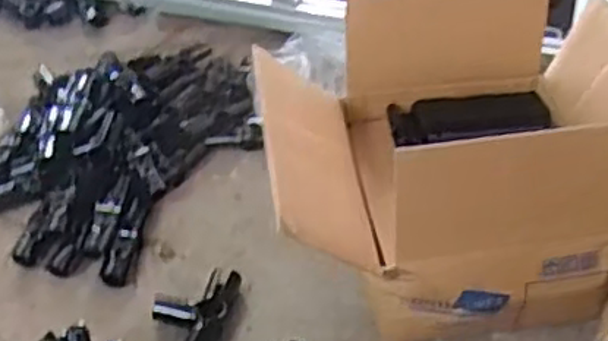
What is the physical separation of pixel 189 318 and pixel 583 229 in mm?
461

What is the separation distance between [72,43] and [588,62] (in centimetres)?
84.4

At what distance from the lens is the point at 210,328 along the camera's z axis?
95.0 cm

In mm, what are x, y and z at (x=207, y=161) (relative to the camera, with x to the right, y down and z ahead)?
(-138, -12, 1217)

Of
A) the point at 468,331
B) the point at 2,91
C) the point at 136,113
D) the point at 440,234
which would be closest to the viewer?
the point at 440,234

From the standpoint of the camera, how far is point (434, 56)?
1.129 m

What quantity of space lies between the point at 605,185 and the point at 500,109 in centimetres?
30.0

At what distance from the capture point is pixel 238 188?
117.9 centimetres

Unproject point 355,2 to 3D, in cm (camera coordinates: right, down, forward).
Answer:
(6.6, -21.6, 108.1)

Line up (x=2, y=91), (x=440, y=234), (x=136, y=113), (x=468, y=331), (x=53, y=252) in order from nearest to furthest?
(x=440, y=234) → (x=468, y=331) → (x=53, y=252) → (x=136, y=113) → (x=2, y=91)

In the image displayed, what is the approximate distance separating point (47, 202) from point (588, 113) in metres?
0.698

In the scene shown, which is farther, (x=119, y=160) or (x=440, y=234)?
(x=119, y=160)

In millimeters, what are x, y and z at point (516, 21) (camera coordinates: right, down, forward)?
(289, -203, 1130)

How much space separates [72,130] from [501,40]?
0.600 m

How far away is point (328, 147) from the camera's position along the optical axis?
95.7 cm

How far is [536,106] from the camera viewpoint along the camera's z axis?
1165 millimetres

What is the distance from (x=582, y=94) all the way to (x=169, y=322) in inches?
23.19

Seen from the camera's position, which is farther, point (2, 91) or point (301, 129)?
point (2, 91)

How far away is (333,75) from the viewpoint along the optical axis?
4.189 feet

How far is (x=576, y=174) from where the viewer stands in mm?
886

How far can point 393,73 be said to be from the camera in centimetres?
112.3

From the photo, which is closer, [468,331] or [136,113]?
[468,331]

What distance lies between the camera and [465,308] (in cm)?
91.3
